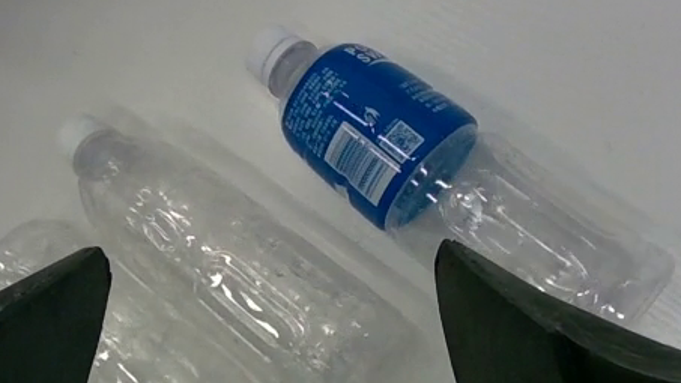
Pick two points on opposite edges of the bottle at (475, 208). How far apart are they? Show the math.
Actual size ~ 21.3 cm
Edge pixels: (254, 50), (630, 319)
Size in pixels = sqrt((630 - 254)**2 + (319 - 50)**2) = 462 px
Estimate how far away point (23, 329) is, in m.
0.104
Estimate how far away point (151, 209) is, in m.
0.317
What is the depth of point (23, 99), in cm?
41.0
